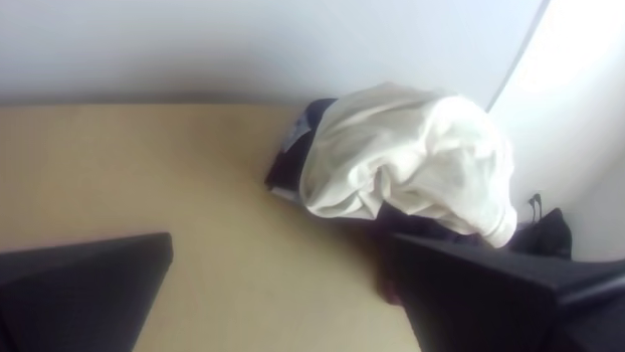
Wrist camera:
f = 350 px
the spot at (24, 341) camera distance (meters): 0.039
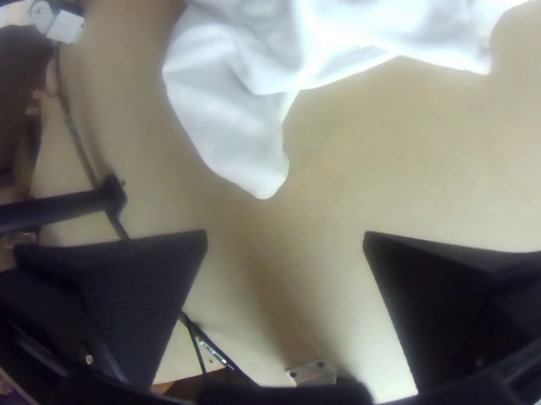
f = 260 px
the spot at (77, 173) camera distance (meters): 0.313
